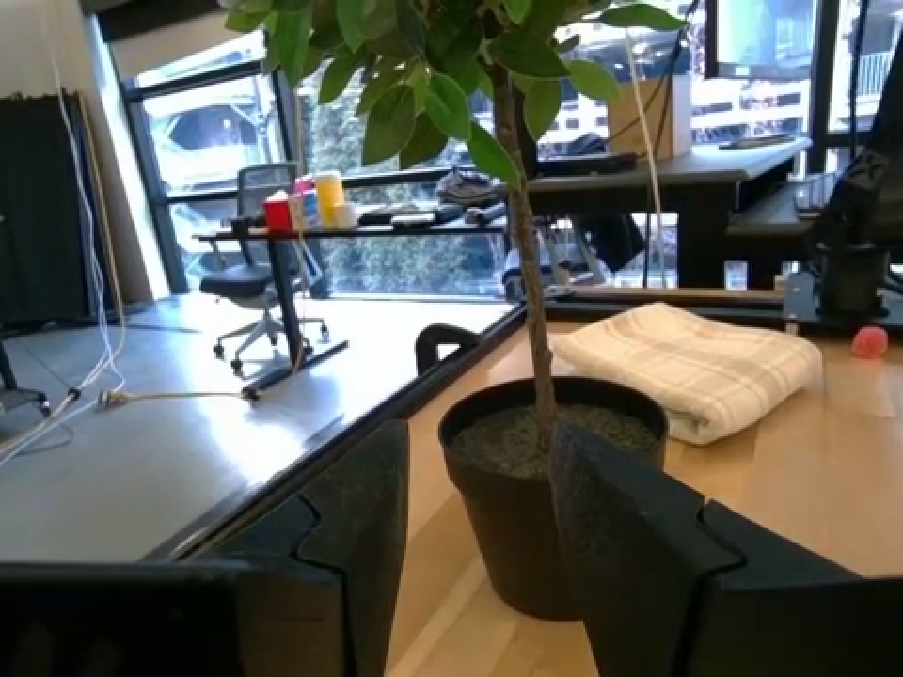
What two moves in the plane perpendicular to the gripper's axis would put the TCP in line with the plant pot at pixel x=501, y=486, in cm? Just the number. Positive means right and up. [2.3, -10.4]
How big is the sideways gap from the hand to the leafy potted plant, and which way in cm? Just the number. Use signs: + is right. -0.9
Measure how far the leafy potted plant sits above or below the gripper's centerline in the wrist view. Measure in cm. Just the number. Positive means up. 8.1
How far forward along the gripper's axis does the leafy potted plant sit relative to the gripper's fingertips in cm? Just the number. 14.7
